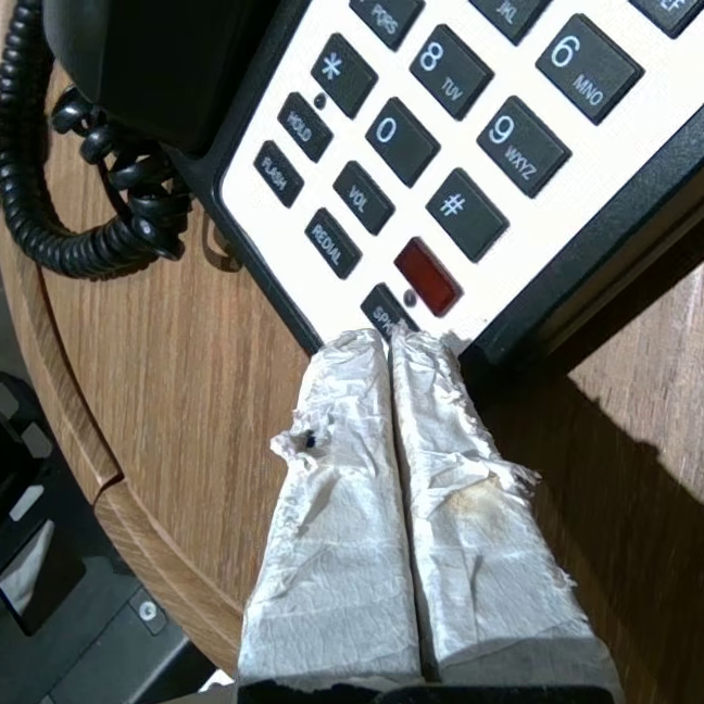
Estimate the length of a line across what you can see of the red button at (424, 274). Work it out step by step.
True size: about 1.5 cm
Edge pixels: (403, 249), (451, 306)
Size in the image = sqrt((451 - 403)^2 + (306 - 249)^2) = 75 px
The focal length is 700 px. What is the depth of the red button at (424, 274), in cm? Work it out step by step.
Distance from the camera = focal length * true size / size in the image = 700 * 1.5 / 75 = 14.0 cm
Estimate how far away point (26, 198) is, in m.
0.257
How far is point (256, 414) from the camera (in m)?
0.207
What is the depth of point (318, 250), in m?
0.150
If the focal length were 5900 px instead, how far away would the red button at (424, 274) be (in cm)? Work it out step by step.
Distance from the camera = focal length * true size / size in the image = 5900 * 1.5 / 75 = 118.0 cm
